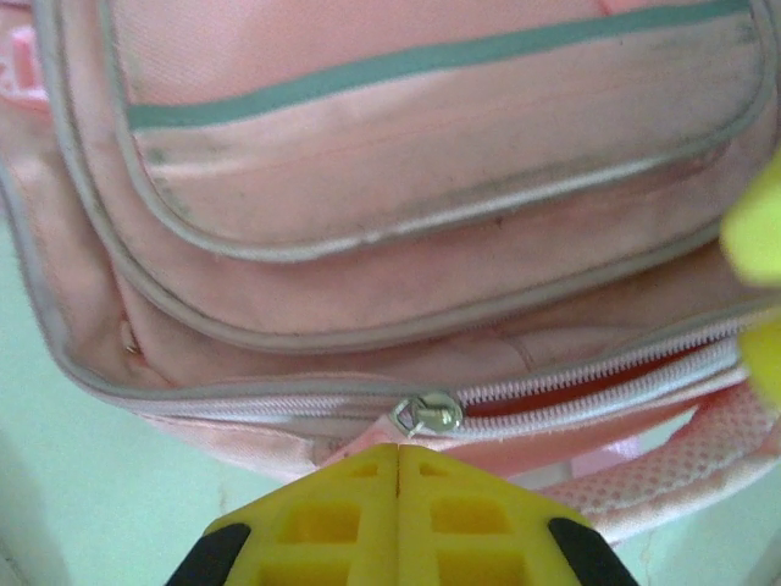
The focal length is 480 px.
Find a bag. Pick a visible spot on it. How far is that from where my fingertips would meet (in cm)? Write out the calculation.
Where the fingertips would meet: pixel (399, 471), depth: about 9.4 cm
Bag: pixel (330, 232), depth: about 14.6 cm
Forward = object depth - fingertip depth = 14.6 - 9.4 = 5.2 cm
Right of the fingertips: about -2.0 cm
Down from the fingertips: about -5.3 cm
Distance = sqrt(forward^2 + right^2 + down^2) = sqrt(5.2^2 + (-2.0)^2 + (-5.3)^2) = 7.7 cm
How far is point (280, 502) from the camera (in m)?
0.07
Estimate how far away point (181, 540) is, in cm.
18.3
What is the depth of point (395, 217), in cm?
14.8
